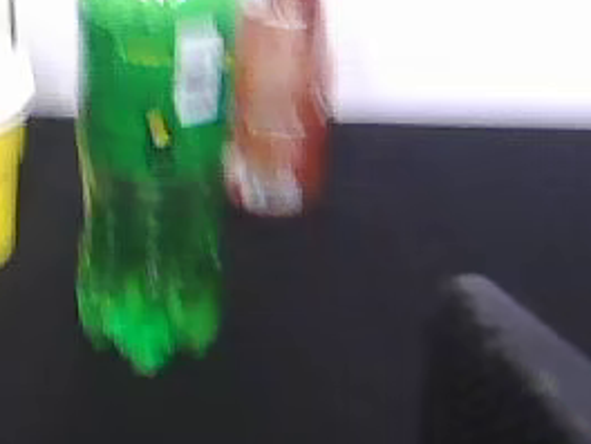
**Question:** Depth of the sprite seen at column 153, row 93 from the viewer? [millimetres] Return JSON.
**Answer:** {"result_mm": 366}

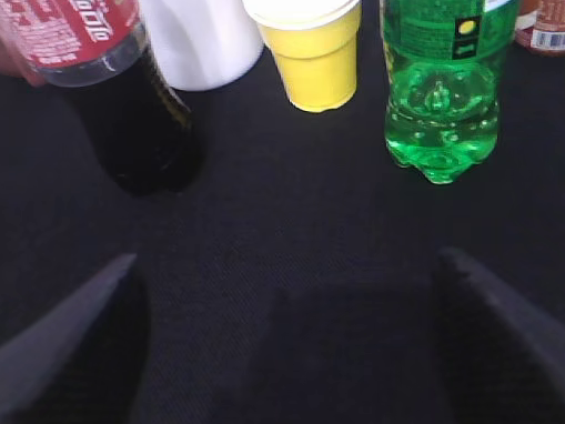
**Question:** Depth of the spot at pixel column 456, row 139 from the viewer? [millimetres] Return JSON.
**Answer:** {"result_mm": 262}

